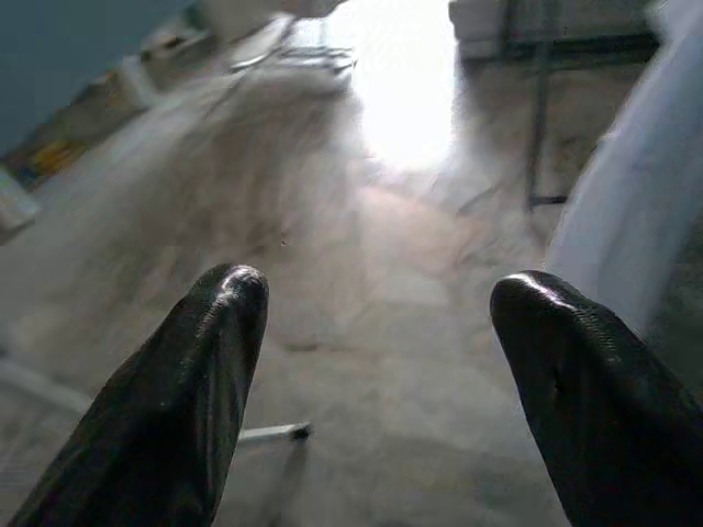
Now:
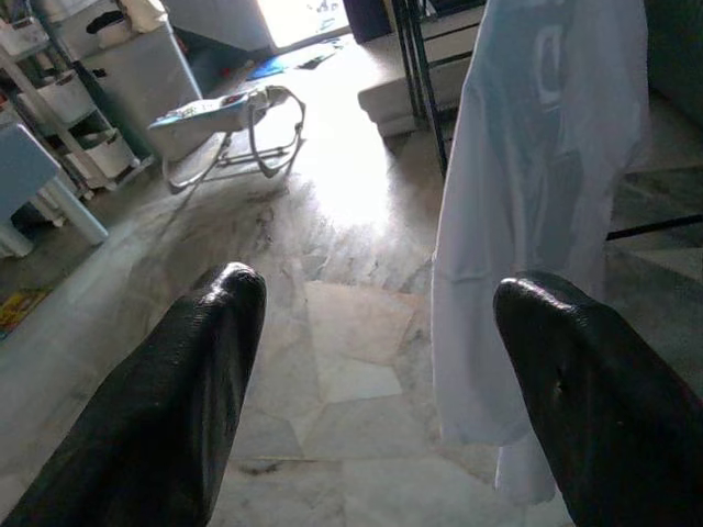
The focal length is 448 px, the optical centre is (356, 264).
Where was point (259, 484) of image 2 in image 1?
[297, 360]
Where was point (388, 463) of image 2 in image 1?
[425, 365]
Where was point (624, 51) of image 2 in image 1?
out of view
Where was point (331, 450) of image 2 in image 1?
[371, 343]
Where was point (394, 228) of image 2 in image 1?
[458, 153]
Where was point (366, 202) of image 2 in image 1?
[432, 121]
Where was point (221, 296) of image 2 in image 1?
on the gripper
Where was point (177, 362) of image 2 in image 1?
on the gripper
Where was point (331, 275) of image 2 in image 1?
[387, 184]
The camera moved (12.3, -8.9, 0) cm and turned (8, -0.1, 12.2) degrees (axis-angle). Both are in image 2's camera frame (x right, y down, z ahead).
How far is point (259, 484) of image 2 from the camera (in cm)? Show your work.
In image 1: (297, 360)
Lens distortion: small
With the camera's turn undone = (297, 360) rotated by (-8, 0.1, -12.2) degrees = (325, 438)
Shift in x = 325 − 259 = 66 px
Pixels from centre = 325 − 356 = -31 px
Depth = (focal length × move right − pixels from centre × move ahead) / shift = (448 × 12.3 − (-31) × 0) / 66 = (5510.4 − 0) / 66 = 5510.4 / 66 = 83.5 cm
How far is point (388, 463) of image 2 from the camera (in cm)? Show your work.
In image 1: (425, 365)
Lens distortion: small
With the camera's turn undone = (425, 365) rotated by (-8, 0.1, -12.2) degrees = (456, 415)
Shift in x = 456 − 388 = 68 px
Pixels from centre = 456 − 356 = 100 px
Depth = (focal length × move right − pixels from centre × move ahead) / shift = (448 × 12.3 − 100 × 0) / 68 = (5510.4 − 0) / 68 = 5510.4 / 68 = 81.0 cm
